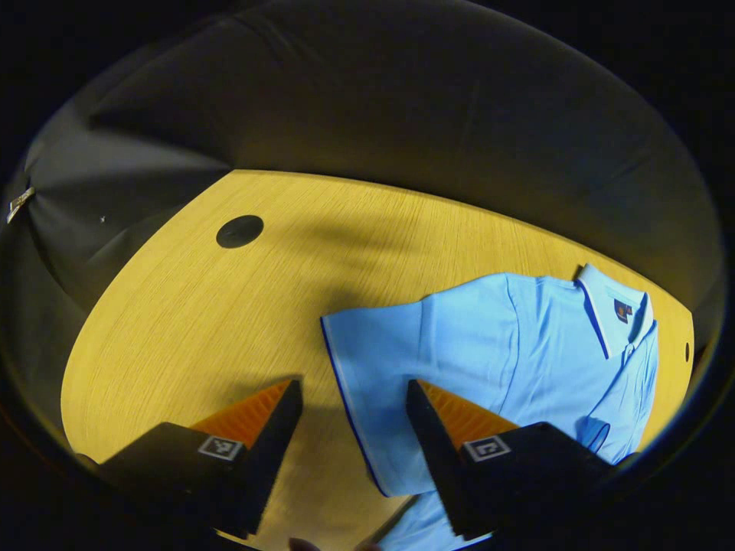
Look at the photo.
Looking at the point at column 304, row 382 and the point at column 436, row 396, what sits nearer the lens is the point at column 436, row 396.
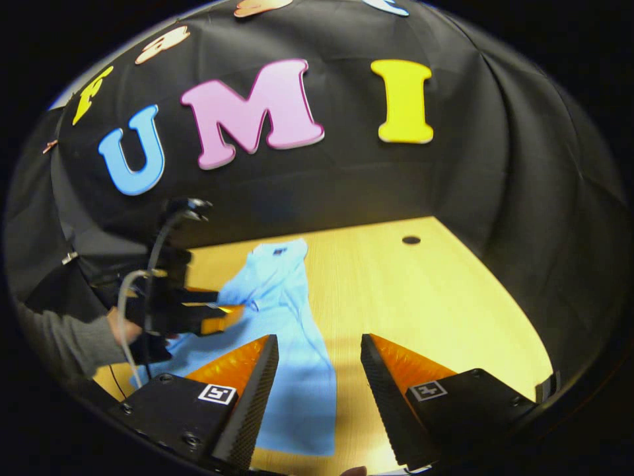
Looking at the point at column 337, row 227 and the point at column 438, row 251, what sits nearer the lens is the point at column 438, row 251.
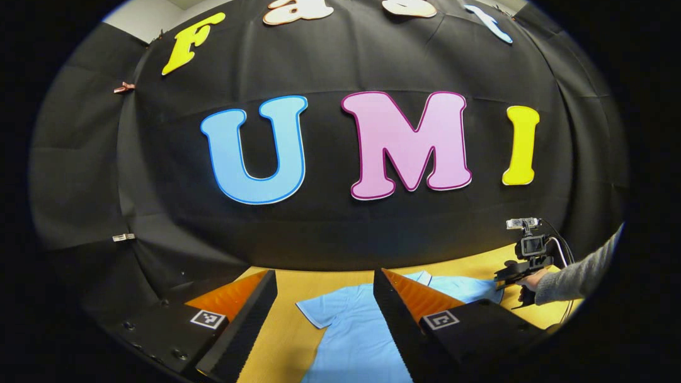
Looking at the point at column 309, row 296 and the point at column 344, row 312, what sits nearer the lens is the point at column 344, row 312.
